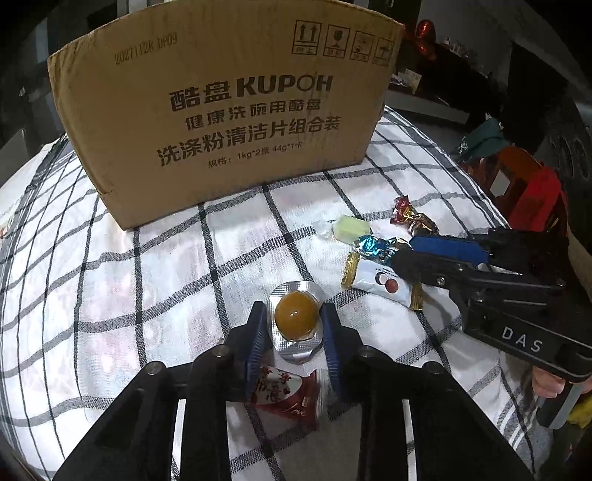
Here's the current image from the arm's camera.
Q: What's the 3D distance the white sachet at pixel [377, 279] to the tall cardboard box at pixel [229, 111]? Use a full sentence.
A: The vector from the white sachet at pixel [377, 279] to the tall cardboard box at pixel [229, 111] has a length of 13.9 centimetres.
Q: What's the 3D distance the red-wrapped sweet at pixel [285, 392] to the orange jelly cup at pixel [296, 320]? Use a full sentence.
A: The vector from the red-wrapped sweet at pixel [285, 392] to the orange jelly cup at pixel [296, 320] has a length of 3.8 centimetres.
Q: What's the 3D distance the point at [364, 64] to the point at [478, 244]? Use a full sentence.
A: The vector from the point at [364, 64] to the point at [478, 244] has a length of 14.5 centimetres.
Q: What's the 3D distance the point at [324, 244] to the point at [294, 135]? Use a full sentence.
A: The vector from the point at [324, 244] to the point at [294, 135] has a length of 8.3 centimetres.
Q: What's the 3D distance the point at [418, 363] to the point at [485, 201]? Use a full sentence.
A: The vector from the point at [418, 363] to the point at [485, 201] has a length of 24.7 centimetres.
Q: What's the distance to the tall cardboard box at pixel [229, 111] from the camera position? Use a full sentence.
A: The depth of the tall cardboard box at pixel [229, 111] is 11.5 centimetres.
